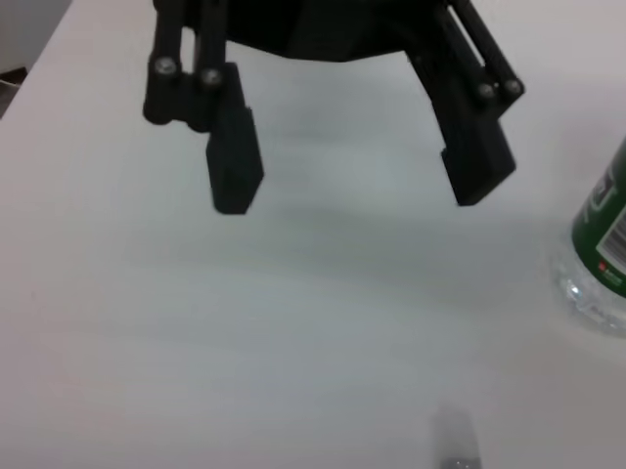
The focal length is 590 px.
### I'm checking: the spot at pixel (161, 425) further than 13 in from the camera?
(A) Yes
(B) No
B

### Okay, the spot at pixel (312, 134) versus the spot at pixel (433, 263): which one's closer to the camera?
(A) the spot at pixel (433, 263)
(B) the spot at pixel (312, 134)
A

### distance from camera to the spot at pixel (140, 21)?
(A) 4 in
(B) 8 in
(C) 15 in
C

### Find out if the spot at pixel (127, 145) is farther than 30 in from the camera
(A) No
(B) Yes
A

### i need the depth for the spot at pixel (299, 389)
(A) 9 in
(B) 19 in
A

